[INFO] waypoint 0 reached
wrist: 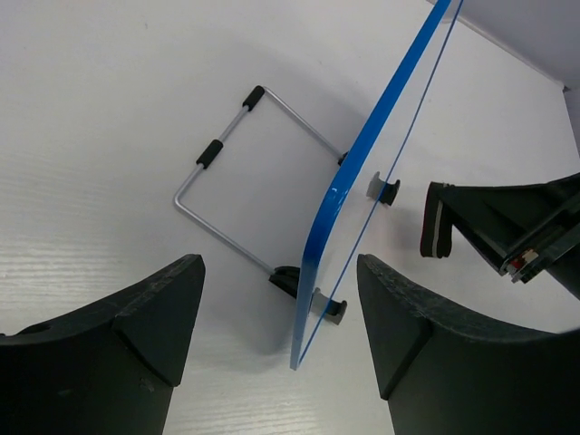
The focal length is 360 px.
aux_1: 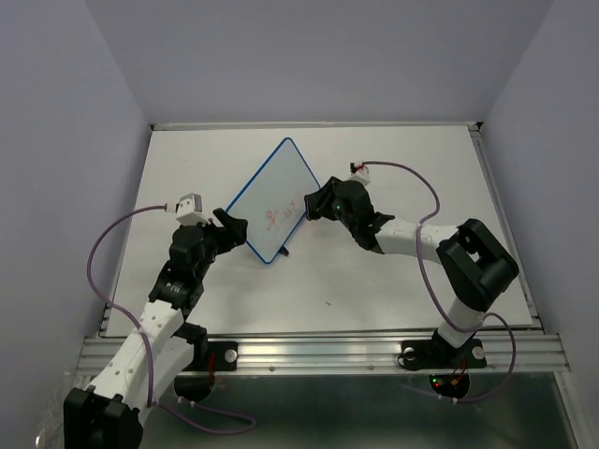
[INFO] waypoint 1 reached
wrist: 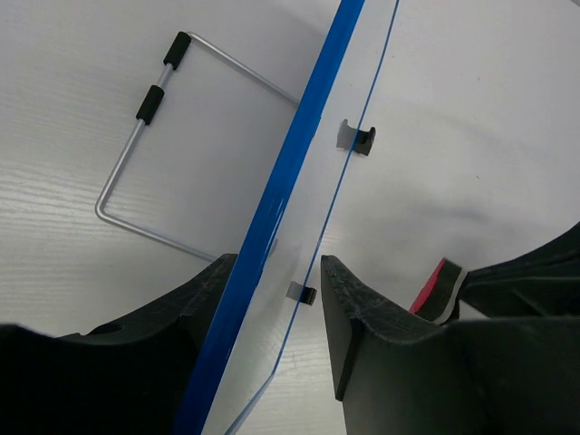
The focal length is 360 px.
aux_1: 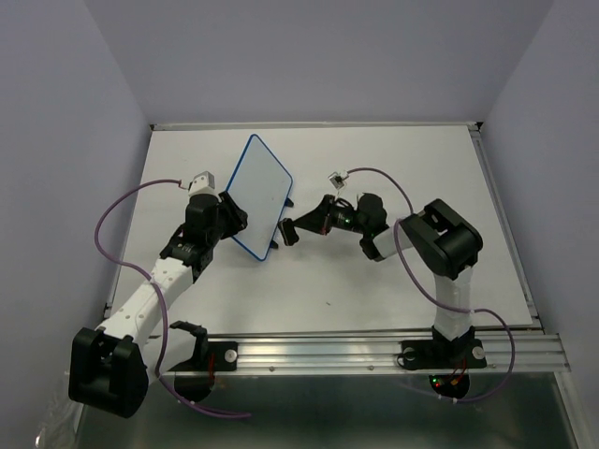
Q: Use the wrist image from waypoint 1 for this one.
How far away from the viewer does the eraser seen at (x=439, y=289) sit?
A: 9.0 inches
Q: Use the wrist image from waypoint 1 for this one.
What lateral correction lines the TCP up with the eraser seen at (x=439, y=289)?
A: Right by 4.0 inches
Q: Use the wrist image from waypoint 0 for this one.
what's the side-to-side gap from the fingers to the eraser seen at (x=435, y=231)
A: Right by 5.4 inches
